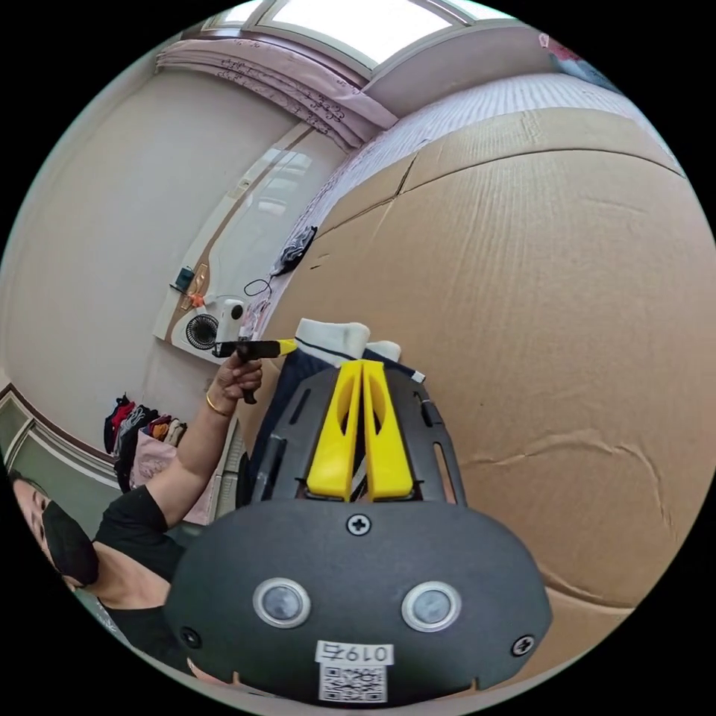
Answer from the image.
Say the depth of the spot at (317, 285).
778 mm.
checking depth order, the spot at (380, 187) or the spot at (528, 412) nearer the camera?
The spot at (528, 412).
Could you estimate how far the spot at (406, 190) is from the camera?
548 mm.
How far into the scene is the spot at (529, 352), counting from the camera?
191 mm.
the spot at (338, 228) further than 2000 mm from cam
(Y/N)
N.
